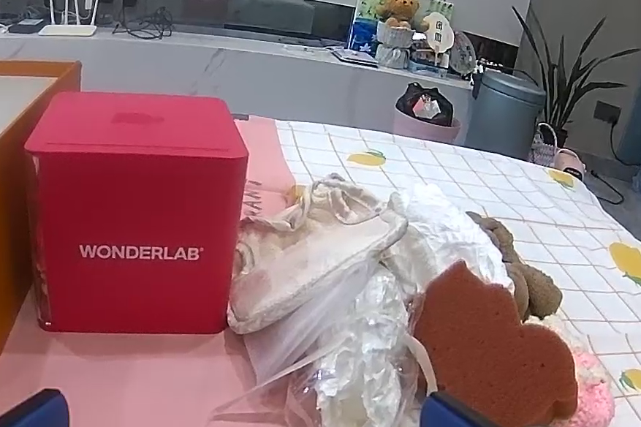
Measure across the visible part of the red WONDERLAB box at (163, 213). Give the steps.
Real size ≈ 11.5 cm
Opposite edges: (28, 210), (240, 215)
Size in the image = √((240 − 28)² + (215 − 210)²) = 212 px
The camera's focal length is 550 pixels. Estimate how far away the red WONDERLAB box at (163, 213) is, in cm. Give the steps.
Distance = focal length × real size ÷ size in the image = 550 × 11.5 ÷ 212 = 29.8 cm
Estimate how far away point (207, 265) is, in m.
0.312
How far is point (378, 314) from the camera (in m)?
0.254
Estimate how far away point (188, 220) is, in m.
0.294
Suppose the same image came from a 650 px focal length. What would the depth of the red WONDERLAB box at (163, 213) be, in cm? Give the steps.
Distance = focal length × real size ÷ size in the image = 650 × 11.5 ÷ 212 = 35.3 cm
